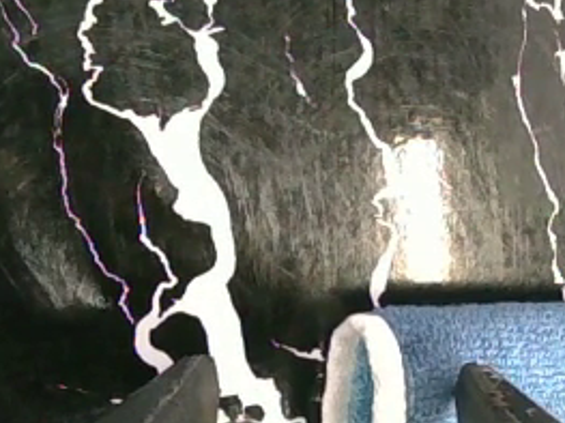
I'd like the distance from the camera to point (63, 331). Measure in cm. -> 14.2
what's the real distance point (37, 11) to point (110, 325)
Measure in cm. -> 5.2
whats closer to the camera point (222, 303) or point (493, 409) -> point (493, 409)
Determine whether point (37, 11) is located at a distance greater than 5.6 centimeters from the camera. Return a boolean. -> True
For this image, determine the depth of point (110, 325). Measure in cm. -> 14.5
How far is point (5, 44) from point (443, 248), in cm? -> 9.0
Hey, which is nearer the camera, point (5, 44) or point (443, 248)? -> point (5, 44)
